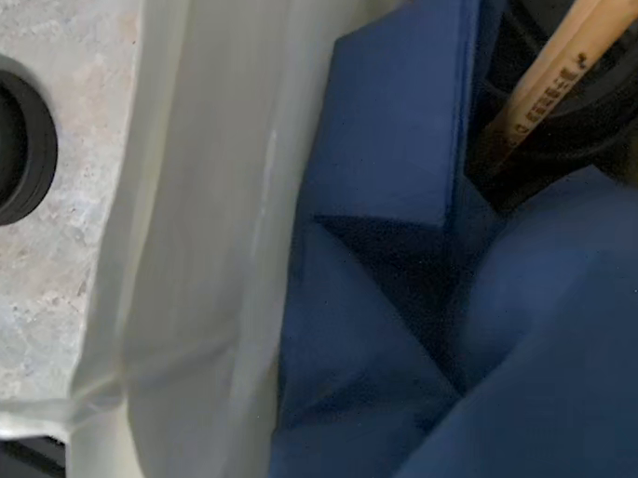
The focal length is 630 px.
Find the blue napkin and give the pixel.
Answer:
(509,419)

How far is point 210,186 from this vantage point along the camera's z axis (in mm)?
113

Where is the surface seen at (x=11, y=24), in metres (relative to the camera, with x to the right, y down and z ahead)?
(-0.176, -0.121, 0.429)

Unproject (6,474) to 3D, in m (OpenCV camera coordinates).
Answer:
(-0.187, 0.139, 0.451)

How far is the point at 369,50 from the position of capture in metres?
0.143

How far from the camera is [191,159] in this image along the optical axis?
10.6 centimetres

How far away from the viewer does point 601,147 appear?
18.2 cm

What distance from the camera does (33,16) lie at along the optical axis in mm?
424

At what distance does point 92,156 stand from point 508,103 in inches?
12.07

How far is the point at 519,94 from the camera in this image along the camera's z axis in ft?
0.527

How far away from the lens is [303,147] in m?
0.146

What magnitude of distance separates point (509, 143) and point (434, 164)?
0.054 metres

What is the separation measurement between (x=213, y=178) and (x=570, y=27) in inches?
3.21

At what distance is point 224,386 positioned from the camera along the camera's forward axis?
0.426 feet
